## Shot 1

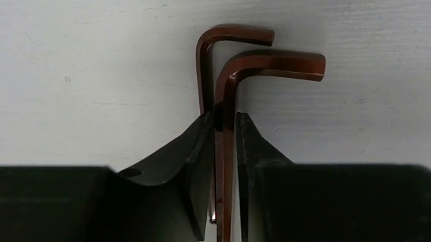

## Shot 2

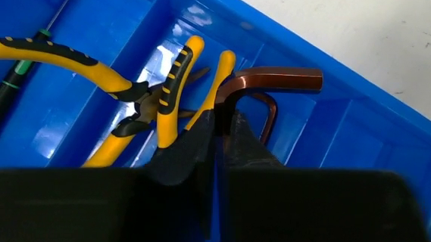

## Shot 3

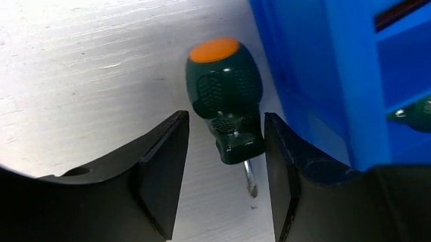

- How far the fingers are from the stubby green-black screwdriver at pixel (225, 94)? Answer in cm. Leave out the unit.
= 2.6
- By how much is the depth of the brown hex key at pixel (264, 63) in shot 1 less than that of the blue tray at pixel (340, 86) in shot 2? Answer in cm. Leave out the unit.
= 9.2
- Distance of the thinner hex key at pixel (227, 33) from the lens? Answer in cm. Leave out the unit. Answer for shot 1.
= 12.7
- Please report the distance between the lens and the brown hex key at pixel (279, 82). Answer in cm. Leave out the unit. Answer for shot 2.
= 12.3
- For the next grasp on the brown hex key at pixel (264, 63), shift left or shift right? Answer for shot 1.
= right
